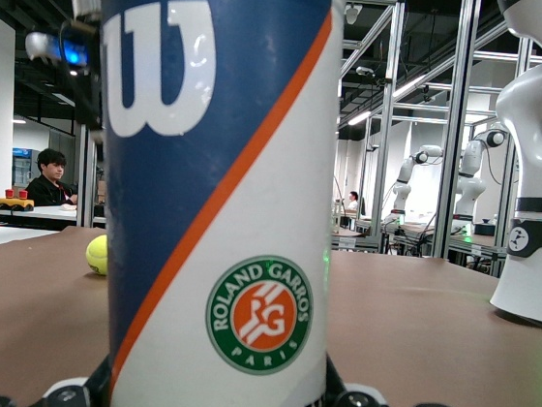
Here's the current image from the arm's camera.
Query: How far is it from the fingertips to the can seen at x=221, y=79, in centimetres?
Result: 12.6 cm
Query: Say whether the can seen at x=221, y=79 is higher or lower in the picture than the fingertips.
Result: higher
